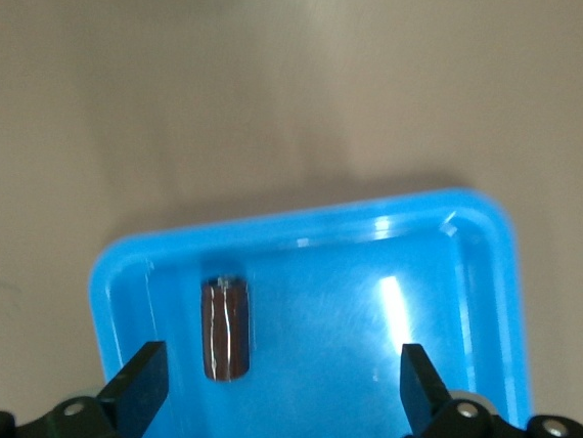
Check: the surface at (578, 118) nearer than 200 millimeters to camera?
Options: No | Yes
No

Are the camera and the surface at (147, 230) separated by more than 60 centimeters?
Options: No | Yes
No

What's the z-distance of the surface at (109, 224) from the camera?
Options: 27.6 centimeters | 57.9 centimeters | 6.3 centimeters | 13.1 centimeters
27.6 centimeters

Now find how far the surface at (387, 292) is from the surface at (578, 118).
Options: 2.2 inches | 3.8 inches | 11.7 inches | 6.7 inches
6.7 inches

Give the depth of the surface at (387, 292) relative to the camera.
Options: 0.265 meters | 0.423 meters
0.265 meters

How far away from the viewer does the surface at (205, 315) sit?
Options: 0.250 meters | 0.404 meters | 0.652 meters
0.250 meters

